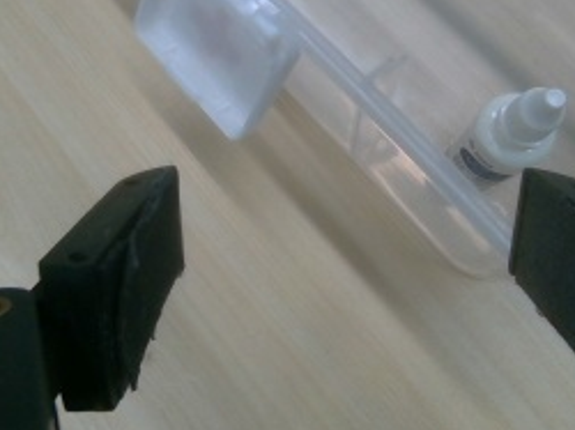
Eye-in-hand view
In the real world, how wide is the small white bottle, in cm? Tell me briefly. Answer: My estimate is 2.7 cm.
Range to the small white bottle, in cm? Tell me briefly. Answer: About 17.7 cm.
